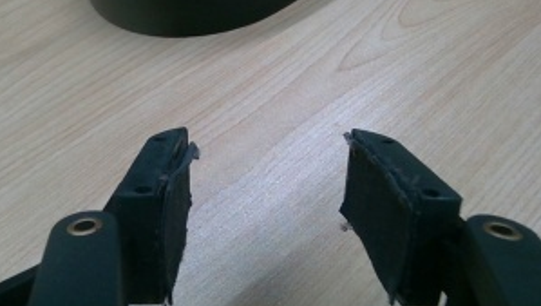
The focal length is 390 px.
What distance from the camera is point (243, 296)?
129 millimetres

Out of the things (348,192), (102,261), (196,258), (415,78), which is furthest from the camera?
(415,78)

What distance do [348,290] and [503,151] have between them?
0.084 meters

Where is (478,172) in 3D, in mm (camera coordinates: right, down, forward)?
(76, 7, 153)

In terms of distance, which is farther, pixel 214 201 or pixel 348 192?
pixel 214 201

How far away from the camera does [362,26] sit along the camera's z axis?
205mm

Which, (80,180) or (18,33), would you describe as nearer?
(80,180)

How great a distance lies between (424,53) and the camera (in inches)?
7.54

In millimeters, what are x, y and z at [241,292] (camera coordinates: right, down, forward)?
(-10, 45, 129)

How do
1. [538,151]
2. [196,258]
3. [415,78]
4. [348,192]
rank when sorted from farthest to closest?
[415,78] → [538,151] → [196,258] → [348,192]

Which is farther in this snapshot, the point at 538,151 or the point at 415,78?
the point at 415,78

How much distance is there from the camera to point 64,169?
0.518 ft

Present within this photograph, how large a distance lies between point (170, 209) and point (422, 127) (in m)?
0.123

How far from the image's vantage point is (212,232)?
0.141 meters

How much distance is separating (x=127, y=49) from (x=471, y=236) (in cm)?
18.5

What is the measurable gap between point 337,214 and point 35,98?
0.500 feet

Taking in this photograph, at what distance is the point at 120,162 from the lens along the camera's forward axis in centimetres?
16.0

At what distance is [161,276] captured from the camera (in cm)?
7.6

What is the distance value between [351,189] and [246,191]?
0.056 meters

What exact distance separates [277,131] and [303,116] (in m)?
0.013

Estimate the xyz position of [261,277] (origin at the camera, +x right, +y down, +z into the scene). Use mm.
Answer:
(-3, 41, 132)

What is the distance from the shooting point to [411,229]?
0.075 meters

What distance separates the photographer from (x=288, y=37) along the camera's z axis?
202 millimetres
